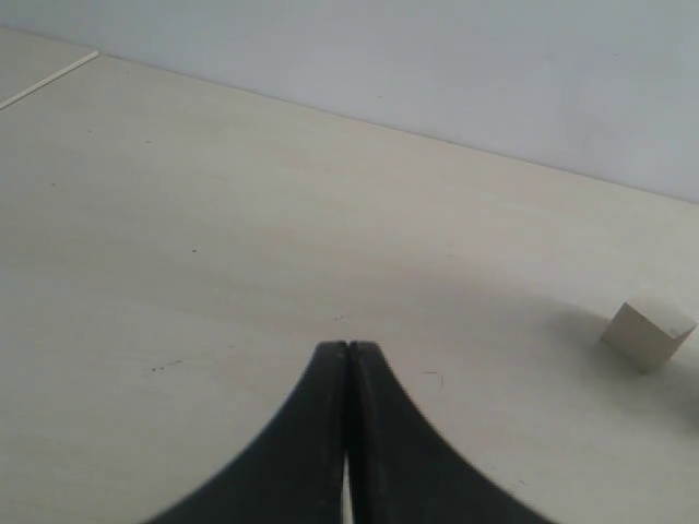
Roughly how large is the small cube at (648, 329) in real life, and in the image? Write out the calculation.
True size ~ 4.8 cm
Edge pixels: (628, 356), (667, 305)
Size in pixels = sqrt((667 - 628)**2 + (356 - 305)**2) = 64 px
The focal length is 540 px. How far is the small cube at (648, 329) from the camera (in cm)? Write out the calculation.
Distance = focal length * true size / size in pixels = 540 * 4.8 / 64 = 40.5 cm
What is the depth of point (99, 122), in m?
0.55
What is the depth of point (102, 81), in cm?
62.7
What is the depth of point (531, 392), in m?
0.36
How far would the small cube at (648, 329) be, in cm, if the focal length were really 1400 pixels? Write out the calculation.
Distance = focal length * true size / size in pixels = 1400 * 4.8 / 64 = 105.0 cm
